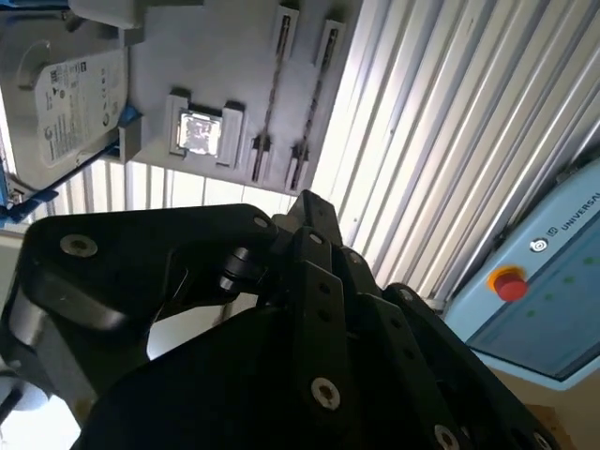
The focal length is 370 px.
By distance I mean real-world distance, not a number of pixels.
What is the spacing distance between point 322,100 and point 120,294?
27.9 centimetres

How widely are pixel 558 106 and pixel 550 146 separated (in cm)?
3.8

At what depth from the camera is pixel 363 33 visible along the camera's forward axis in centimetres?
29.4

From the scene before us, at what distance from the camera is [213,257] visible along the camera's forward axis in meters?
0.102

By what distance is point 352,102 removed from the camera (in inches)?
12.74

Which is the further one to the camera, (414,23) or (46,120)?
(414,23)

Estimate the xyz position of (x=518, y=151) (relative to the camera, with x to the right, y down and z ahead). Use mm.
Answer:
(207, -69, 346)

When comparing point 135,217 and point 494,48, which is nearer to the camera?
point 135,217

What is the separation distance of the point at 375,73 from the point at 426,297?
0.266 meters

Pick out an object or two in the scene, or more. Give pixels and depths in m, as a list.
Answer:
- holder (188,56): 0.298 m
- red button (508,282): 0.367 m

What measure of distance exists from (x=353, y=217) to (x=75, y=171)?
25.1 cm

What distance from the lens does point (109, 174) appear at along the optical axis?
0.363 metres

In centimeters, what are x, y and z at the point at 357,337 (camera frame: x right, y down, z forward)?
(1.5, 2.8, 9.3)

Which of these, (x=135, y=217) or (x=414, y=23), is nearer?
(x=135, y=217)

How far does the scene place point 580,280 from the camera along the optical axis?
1.275 ft

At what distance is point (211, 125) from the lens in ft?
1.038

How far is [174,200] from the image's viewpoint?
37.7 cm

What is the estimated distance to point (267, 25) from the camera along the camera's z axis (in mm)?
286
